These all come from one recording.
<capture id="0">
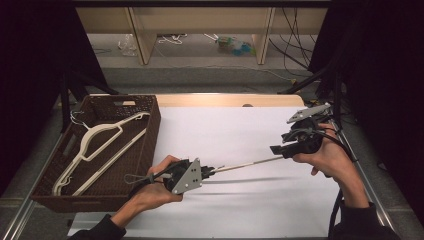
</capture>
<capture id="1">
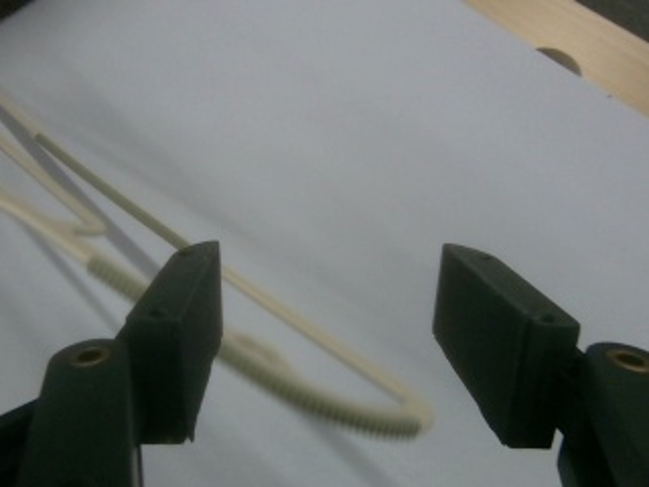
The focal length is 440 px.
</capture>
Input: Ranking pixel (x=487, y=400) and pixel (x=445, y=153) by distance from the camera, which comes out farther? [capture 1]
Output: Pixel (x=445, y=153)
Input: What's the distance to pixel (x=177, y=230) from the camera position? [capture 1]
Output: 289 mm
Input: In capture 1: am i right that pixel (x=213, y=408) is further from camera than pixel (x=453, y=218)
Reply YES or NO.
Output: NO
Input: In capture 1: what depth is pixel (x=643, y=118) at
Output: 344 mm
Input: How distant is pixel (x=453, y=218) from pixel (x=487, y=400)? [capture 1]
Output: 234 mm
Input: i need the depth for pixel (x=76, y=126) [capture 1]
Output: 313 mm
